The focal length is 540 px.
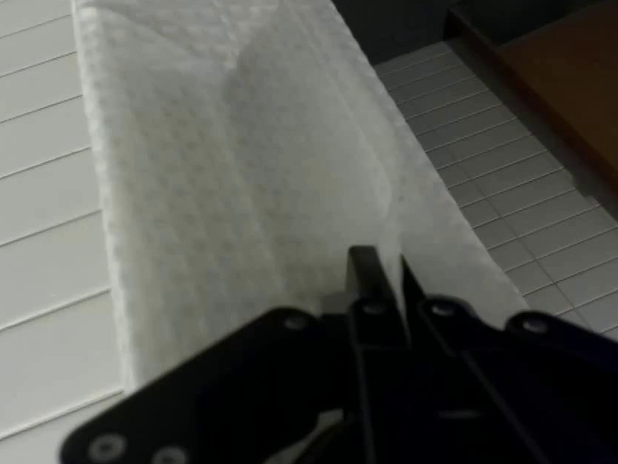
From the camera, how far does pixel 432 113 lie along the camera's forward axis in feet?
5.528

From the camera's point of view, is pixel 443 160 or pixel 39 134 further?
pixel 443 160

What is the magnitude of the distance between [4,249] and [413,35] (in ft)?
5.202

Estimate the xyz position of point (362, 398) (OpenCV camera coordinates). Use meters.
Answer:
(0.009, 0.027, 0.090)

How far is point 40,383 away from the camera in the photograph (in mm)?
343

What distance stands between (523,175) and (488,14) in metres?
0.518

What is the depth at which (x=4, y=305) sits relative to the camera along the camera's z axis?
1.213ft

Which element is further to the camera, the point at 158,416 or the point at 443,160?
the point at 443,160

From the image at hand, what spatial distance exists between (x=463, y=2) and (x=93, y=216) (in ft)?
5.241

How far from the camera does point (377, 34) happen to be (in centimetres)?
171.2

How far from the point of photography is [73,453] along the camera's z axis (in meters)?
0.080

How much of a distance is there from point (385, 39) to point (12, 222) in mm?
1530

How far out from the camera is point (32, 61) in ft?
1.652

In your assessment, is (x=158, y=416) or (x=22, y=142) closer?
(x=158, y=416)

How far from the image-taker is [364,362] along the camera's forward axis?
0.328 feet

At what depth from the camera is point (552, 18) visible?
164.3cm

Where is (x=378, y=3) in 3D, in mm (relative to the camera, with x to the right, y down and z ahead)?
(204, -678, 1623)
